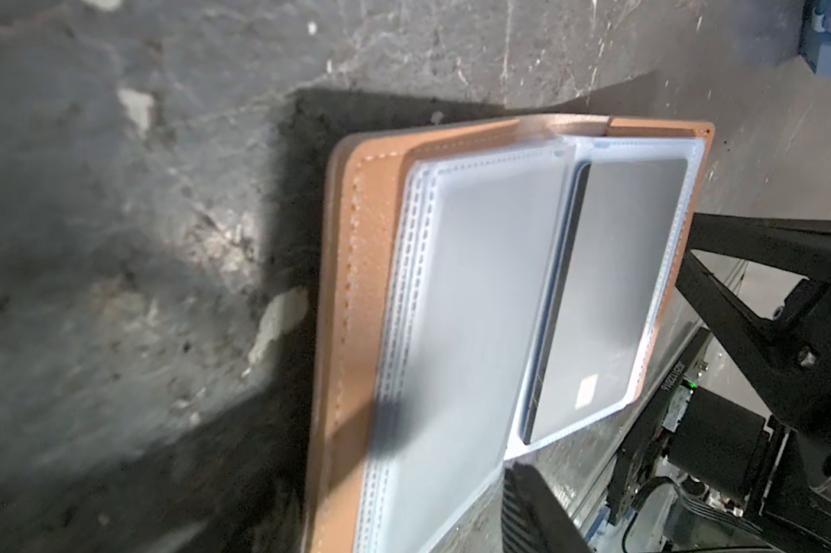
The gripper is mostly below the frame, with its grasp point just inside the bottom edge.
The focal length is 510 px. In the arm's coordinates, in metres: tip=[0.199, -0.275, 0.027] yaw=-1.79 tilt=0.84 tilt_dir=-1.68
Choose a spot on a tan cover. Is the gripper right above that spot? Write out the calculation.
Tan cover: pixel (370, 163)
Spot straight below the gripper: (374, 484)
Error right in the picture ≈ 0.002 m
Error up in the picture ≈ 0.060 m
Picture right, in the arm's axes = (cos(yaw), sin(yaw)) = (cos(-1.79), sin(-1.79)) = (-0.217, -0.976)
Picture up, in the arm's axes = (-sin(yaw), cos(yaw)) = (0.976, -0.217)
Move = error right × picture right + error up × picture up = 0.002 × (-0.217, -0.976) + 0.060 × (0.976, -0.217) = (0.058, -0.015) m
Target = tip + move = (0.199, -0.275) + (0.058, -0.015) = (0.257, -0.290) m
Distance to move = √(0.058² + (-0.015)²) = 0.060 m
Lined up (within 0.02 m)? 0.060 ≥ 0.02, so no
